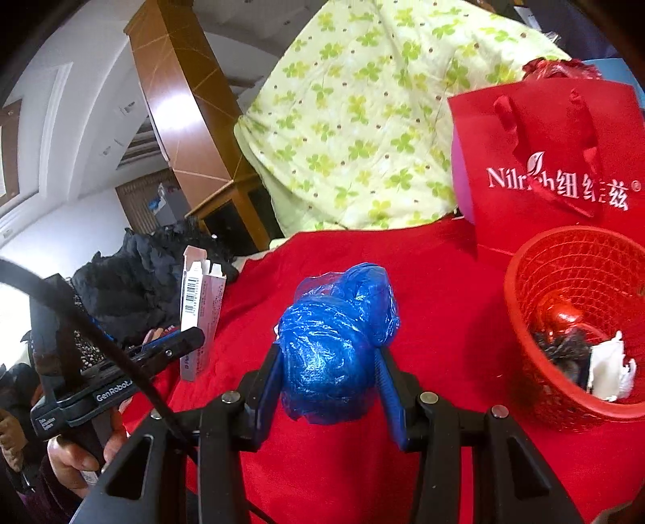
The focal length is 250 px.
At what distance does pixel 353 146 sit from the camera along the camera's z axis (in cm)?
96.6

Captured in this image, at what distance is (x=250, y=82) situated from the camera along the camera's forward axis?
9.570 ft

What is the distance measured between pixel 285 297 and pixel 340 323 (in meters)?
0.62

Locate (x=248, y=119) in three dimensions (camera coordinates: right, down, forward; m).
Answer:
(-0.421, -0.885, 1.065)

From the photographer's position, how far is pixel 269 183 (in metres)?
1.18

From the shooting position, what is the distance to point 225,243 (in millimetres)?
1276

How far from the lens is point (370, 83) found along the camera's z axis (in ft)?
2.61

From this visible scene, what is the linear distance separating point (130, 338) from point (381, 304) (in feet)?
2.65

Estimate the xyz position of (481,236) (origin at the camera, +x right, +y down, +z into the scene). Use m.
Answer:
(0.296, -0.092, 0.401)

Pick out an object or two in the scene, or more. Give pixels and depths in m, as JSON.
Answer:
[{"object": "blue plastic wad", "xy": [335, 339], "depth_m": 0.108}]

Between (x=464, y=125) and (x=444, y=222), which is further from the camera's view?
(x=444, y=222)

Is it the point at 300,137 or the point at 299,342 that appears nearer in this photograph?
the point at 299,342

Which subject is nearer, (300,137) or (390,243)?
(390,243)

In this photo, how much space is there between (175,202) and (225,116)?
3.34m

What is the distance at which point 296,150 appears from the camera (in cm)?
104.8

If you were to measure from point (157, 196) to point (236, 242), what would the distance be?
3995 mm

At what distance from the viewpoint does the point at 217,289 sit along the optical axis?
0.21m

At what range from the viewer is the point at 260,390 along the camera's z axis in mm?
85
